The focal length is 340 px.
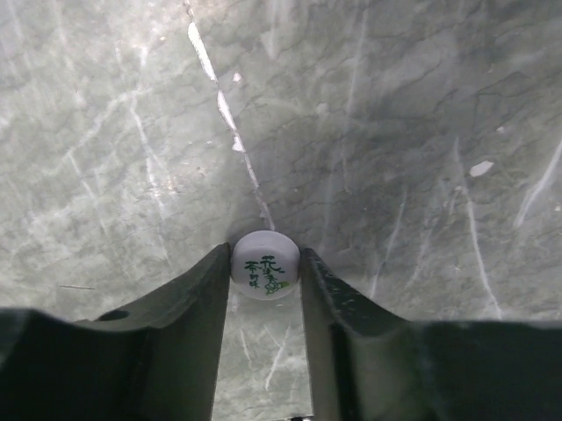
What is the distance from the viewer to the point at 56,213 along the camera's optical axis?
14.9 cm

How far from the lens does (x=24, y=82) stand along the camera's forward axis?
0.12m

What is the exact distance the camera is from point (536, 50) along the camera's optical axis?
110 mm

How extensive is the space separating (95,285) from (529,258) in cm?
20.0

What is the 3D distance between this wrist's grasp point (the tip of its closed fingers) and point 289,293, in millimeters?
27

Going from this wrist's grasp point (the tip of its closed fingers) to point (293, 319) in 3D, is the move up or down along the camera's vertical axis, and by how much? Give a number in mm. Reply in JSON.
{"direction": "down", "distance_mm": 36}

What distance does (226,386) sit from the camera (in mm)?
199

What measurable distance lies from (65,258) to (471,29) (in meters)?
0.19

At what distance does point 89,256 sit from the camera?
15.9cm

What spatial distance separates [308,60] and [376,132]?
35mm

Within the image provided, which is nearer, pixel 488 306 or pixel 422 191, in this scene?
pixel 422 191

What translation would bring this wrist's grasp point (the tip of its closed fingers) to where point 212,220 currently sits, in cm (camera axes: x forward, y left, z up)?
(-0.3, 2.3, 1.4)

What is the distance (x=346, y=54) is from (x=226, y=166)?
0.06 meters

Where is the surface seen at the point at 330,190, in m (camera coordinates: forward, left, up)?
(0.137, -0.020, 0.009)

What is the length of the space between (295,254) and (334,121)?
57 millimetres

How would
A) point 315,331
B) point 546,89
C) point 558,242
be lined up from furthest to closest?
point 558,242, point 546,89, point 315,331

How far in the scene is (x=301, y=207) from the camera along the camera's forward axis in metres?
0.14

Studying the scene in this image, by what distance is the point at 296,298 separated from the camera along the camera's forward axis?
0.16 m

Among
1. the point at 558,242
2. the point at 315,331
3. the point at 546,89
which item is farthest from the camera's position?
the point at 558,242

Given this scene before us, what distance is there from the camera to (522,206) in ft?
0.45

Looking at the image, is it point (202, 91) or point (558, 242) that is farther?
point (558, 242)

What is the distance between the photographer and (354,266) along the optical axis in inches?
6.05

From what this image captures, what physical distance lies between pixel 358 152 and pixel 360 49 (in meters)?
0.04

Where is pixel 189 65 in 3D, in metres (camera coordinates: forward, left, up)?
(0.118, 0.031, 0.051)

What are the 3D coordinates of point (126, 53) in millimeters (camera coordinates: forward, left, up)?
(117, 53, 55)

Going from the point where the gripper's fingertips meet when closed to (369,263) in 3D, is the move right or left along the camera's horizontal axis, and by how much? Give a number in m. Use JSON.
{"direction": "right", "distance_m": 0.046}

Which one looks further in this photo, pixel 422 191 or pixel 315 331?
pixel 422 191
